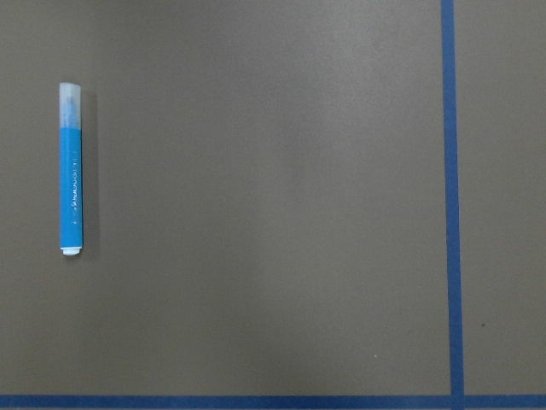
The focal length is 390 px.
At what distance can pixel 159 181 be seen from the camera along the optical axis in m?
0.312

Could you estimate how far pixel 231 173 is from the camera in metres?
0.311

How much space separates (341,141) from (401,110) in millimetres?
53

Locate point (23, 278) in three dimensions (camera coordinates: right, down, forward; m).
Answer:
(-0.197, 0.059, 0.310)

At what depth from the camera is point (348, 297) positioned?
303mm

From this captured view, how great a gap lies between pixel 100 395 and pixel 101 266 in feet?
0.327

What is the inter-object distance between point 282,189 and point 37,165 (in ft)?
0.650

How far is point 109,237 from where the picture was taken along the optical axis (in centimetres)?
31.1

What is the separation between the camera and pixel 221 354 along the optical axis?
0.995ft

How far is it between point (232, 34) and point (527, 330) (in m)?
0.326

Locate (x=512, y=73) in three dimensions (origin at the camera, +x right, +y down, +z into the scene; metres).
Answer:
(0.189, -0.103, 0.310)

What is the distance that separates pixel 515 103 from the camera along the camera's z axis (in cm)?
30.8

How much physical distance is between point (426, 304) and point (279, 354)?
11.9 cm

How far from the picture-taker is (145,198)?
312mm

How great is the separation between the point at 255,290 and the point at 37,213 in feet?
0.603

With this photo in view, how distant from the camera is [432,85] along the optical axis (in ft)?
1.021

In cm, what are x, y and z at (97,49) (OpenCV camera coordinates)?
(-14.3, -12.5, 32.0)

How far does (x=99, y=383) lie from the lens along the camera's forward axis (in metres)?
0.304
